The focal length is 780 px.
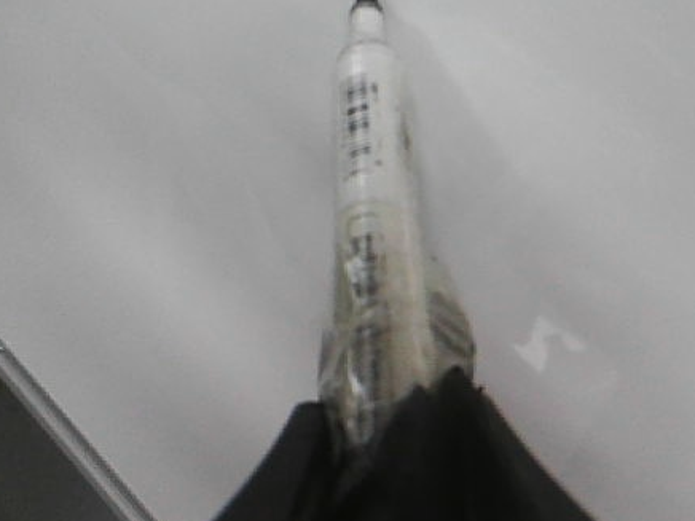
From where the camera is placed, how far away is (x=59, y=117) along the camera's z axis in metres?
0.258

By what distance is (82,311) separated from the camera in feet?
0.926

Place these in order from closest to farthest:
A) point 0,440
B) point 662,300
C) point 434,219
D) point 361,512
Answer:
point 361,512 → point 662,300 → point 434,219 → point 0,440

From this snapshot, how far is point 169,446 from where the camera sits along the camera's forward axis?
11.05 inches

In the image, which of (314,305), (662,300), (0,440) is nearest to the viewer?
(662,300)

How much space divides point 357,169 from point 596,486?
0.318ft

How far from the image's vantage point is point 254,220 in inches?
8.90

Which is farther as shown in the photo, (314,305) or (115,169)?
(115,169)

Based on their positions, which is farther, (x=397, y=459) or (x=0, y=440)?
(x=0, y=440)

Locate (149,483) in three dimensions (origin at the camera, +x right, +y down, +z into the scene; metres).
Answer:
(-0.073, 0.083, 0.298)

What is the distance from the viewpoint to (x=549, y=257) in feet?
0.563

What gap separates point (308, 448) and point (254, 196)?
0.441 feet

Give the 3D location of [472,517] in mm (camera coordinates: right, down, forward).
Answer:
(13, 26, 81)

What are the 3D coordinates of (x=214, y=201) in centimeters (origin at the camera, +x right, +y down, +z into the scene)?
(-3.9, -1.7, 23.2)

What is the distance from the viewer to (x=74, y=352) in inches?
11.63

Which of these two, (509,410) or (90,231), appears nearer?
(509,410)

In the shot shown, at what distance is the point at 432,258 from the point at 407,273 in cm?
5.9

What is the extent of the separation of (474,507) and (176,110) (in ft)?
0.572

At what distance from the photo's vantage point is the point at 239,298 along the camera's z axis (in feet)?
0.777

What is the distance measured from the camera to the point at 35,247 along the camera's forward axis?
0.286 metres

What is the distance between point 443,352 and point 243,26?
0.338 feet

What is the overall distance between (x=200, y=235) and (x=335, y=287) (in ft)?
0.376

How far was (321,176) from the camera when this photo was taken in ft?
0.678
